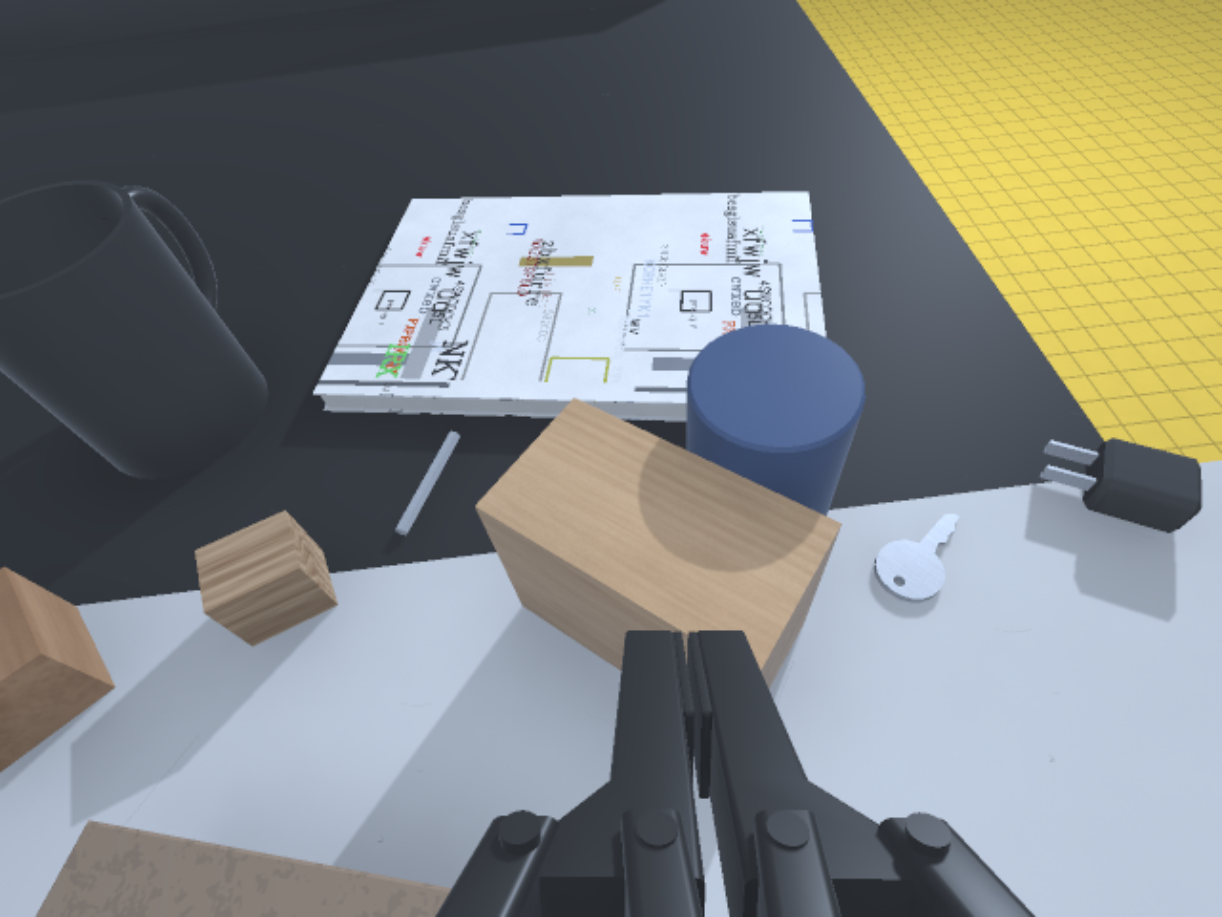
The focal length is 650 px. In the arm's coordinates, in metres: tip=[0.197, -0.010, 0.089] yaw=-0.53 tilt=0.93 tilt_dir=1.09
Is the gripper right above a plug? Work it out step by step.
Plug: pixel (1133, 482)
Where the gripper would land, going straight down: (683, 782)
Gap right in the image ≈ 0.163 m
Gap up in the image ≈ 0.091 m
Image right, in the arm's axes = (cos(yaw), sin(yaw)) = (cos(-0.53), sin(-0.53)) = (0.863, -0.506)
Image up, in the arm's axes = (-sin(yaw), cos(yaw)) = (0.506, 0.863)
Move = gap right × image right + gap up × image up = 0.163 × (0.863, -0.506) + 0.091 × (0.506, 0.863) = (0.187, -0.004) m
Target = tip + move = (0.197, -0.010) + (0.187, -0.004) = (0.384, -0.014) m
Length of the move = √(0.187² + (-0.004)²) = 0.187 m
Lined up (within 0.02 m)? 0.187 ≥ 0.02, so no
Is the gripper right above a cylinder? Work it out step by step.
Cylinder: pixel (776, 409)
Where the gripper would land, going straight down: (683, 782)
Gap right in the image ≈ 0.031 m
Gap up in the image ≈ 0.078 m
Image right, in the arm's axes = (cos(yaw), sin(yaw)) = (cos(-0.53), sin(-0.53)) = (0.863, -0.506)
Image up, in the arm's axes = (-sin(yaw), cos(yaw)) = (0.506, 0.863)
Move = gap right × image right + gap up × image up = 0.031 × (0.863, -0.506) + 0.078 × (0.506, 0.863) = (0.066, 0.052) m
Target = tip + move = (0.197, -0.010) + (0.066, 0.052) = (0.263, 0.042) m
Length of the move = √(0.066² + 0.052²) = 0.084 m
Lined up (within 0.02 m)? 0.084 ≥ 0.02, so no
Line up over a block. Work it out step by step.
Block: pixel (652, 541)
Where the gripper would land, going straight down: (683, 782)
Gap right in the image ≈ -0.005 m
Gap up in the image ≈ 0.047 m
Image right, in the arm's axes = (cos(yaw), sin(yaw)) = (cos(-0.53), sin(-0.53)) = (0.863, -0.506)
Image up, in the arm's axes = (-sin(yaw), cos(yaw)) = (0.506, 0.863)
Move = gap right × image right + gap up × image up = -0.005 × (0.863, -0.506) + 0.047 × (0.506, 0.863) = (0.019, 0.043) m
Target = tip + move = (0.197, -0.010) + (0.019, 0.043) = (0.216, 0.033) m
Length of the move = √(0.019² + 0.043²) = 0.047 m
Lined up already (within 0.02 m)? 0.047 ≥ 0.02, so no
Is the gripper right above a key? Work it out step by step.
Key: pixel (915, 564)
Where the gripper would land, going straight down: (683, 782)
Gap right in the image ≈ 0.088 m
Gap up in the image ≈ 0.070 m
Image right, in the arm's axes = (cos(yaw), sin(yaw)) = (cos(-0.53), sin(-0.53)) = (0.863, -0.506)
Image up, in the arm's axes = (-sin(yaw), cos(yaw)) = (0.506, 0.863)
Move = gap right × image right + gap up × image up = 0.088 × (0.863, -0.506) + 0.070 × (0.506, 0.863) = (0.111, 0.016) m
Target = tip + move = (0.197, -0.010) + (0.111, 0.016) = (0.308, 0.006) m
Length of the move = √(0.111² + 0.016²) = 0.112 m
Lined up (within 0.02 m)? 0.112 ≥ 0.02, so no
